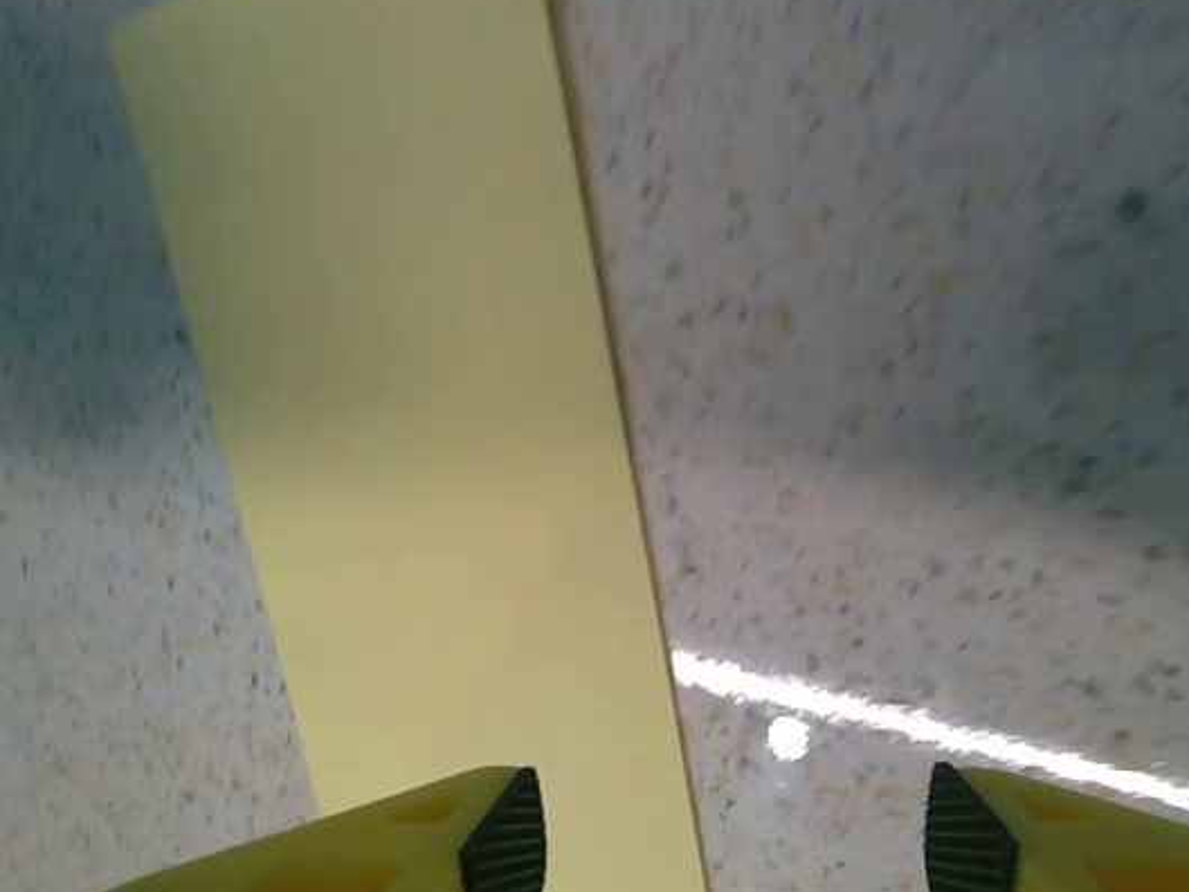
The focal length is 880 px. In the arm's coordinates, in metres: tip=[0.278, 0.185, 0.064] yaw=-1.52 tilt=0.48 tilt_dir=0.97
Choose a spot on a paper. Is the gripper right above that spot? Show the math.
Paper: pixel (347, 104)
Spot straight below the gripper: (864, 641)
Offset right in the picture: about -0.097 m
Offset up in the picture: about 0.093 m
Picture right, in the arm's axes = (cos(yaw), sin(yaw)) = (cos(-1.52), sin(-1.52)) = (0.051, -0.999)
Picture up, in the arm's axes = (-sin(yaw), cos(yaw)) = (0.999, 0.051)
Move = offset right * picture right + offset up * picture up = -0.097 * (0.051, -0.999) + 0.093 * (0.999, 0.051) = (0.088, 0.102) m
Goal = tip + move = (0.278, 0.185) + (0.088, 0.102) = (0.366, 0.287) m
Length of the move = sqrt(0.088^2 + 0.102^2) = 0.135 m
Lined up (within 0.02 m)? 0.135 >= 0.02, so no
